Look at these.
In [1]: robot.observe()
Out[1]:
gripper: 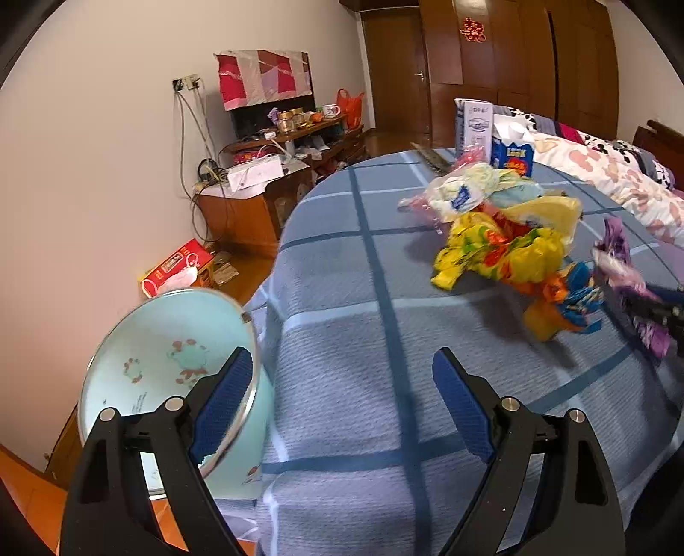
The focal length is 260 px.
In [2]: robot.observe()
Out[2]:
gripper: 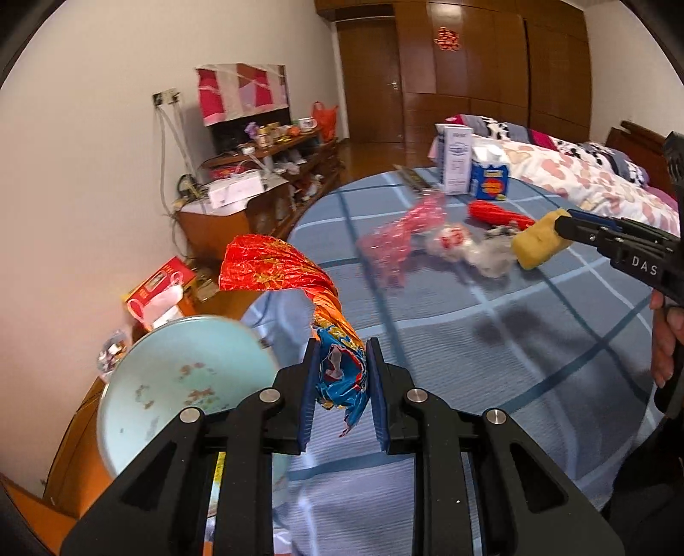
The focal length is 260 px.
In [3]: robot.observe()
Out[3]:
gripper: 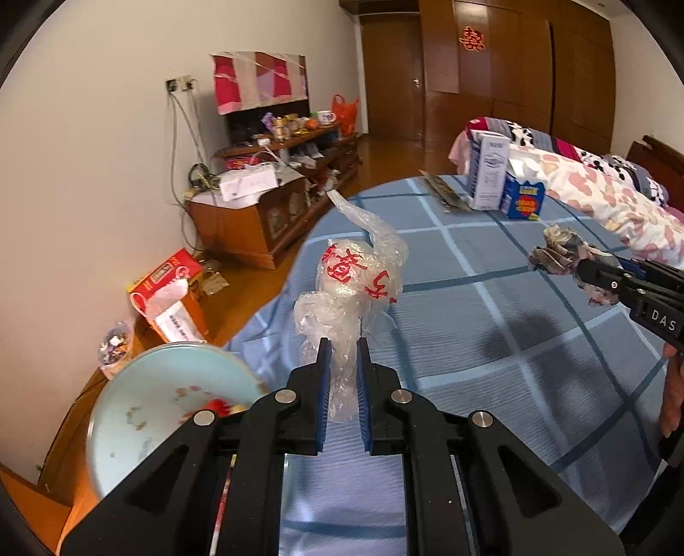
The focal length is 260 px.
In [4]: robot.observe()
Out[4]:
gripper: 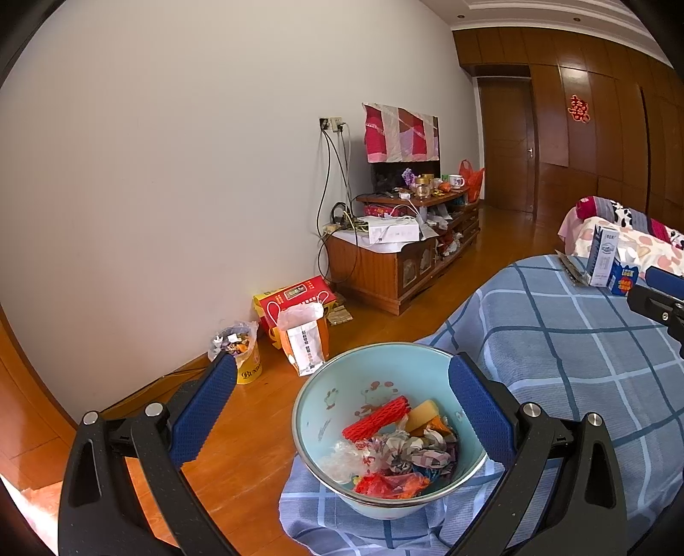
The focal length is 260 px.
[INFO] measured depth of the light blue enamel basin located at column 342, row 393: 350mm
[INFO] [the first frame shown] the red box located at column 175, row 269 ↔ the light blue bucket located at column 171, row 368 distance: 855mm
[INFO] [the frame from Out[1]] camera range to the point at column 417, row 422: 120mm
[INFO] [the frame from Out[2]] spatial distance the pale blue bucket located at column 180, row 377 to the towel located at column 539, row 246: 422mm
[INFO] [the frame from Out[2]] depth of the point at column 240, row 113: 1268mm
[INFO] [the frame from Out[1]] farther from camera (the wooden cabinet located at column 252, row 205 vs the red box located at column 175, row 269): the wooden cabinet
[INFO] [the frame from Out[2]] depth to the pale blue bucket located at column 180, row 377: 289mm
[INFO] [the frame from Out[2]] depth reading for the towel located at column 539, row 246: 163mm
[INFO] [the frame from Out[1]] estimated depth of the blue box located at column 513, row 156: 331mm
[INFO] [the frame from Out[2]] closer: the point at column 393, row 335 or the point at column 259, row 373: the point at column 393, row 335
